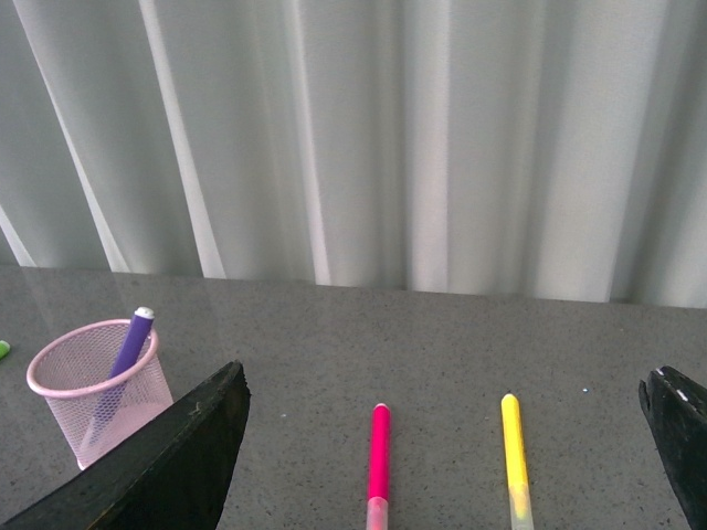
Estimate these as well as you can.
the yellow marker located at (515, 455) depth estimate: 372 mm
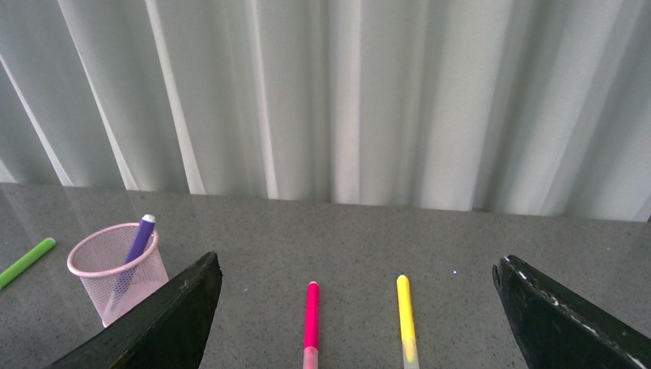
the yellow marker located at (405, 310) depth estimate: 395 mm
